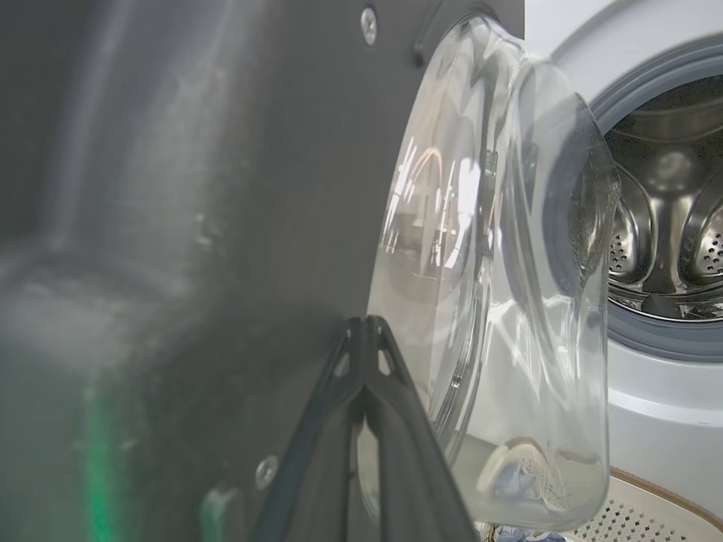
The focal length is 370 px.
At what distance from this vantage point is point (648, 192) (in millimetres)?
634

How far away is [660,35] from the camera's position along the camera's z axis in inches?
11.84

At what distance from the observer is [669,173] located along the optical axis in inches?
23.83

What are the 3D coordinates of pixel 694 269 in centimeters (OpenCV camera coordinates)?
(60.3, -0.1, 63.6)

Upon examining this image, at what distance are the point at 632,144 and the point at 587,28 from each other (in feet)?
1.316

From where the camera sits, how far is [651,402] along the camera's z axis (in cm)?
43.9

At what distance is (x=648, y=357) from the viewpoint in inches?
16.79

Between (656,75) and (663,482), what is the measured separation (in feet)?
1.609

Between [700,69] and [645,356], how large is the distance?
0.312m

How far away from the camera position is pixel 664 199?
2.042 ft

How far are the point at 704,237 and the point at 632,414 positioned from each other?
39.0 centimetres

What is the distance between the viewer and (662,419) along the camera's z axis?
0.428m

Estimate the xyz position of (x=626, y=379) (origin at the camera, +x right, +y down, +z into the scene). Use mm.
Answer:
(330, 136, 449)

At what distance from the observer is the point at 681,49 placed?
29.8 centimetres

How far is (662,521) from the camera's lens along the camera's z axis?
0.433 metres

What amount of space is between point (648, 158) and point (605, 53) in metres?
0.392

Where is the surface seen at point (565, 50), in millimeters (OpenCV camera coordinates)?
(197, -214, 342)
